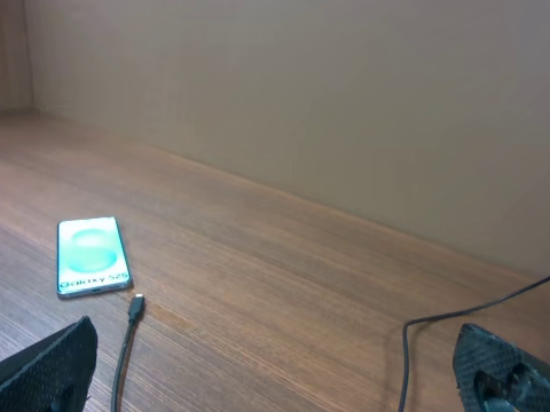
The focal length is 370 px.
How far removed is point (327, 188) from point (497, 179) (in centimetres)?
26.0

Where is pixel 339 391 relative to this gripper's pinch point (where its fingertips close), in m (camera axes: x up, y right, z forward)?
(-0.121, 0.054, 0.215)

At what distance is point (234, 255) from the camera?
1.546ft

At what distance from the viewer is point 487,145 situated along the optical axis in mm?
518

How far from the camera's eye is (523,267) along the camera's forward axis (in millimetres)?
547

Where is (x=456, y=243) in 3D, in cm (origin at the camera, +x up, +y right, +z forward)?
(-5.8, 28.5, 58.0)

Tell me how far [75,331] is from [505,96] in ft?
1.85

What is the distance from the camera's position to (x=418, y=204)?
0.59 metres

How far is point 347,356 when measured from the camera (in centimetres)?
34.7

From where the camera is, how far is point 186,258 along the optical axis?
17.72 inches

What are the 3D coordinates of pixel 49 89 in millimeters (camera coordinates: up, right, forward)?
(288, -557, 913)

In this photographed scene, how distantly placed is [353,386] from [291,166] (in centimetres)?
42.3

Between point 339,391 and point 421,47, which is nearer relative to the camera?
point 339,391

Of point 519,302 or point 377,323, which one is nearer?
point 377,323

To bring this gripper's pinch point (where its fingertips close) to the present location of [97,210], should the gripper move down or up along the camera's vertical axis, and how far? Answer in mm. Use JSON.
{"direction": "up", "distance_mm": 29}

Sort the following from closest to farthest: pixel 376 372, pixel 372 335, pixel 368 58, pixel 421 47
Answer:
pixel 376 372, pixel 372 335, pixel 421 47, pixel 368 58

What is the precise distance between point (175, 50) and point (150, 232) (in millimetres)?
396

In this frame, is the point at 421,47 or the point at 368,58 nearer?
the point at 421,47

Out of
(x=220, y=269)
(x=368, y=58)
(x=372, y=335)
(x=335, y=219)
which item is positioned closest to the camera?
(x=372, y=335)

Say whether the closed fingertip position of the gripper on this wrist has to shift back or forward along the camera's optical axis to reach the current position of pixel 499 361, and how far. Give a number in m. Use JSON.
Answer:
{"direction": "back", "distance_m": 0.018}

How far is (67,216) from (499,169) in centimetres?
59.8

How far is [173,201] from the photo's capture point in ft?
1.92

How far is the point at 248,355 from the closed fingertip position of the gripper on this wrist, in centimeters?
25.6

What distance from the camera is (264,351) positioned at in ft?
1.11

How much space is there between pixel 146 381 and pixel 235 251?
214 mm

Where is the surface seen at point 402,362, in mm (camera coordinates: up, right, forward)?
(-148, 121, 350)

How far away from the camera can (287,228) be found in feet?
1.84
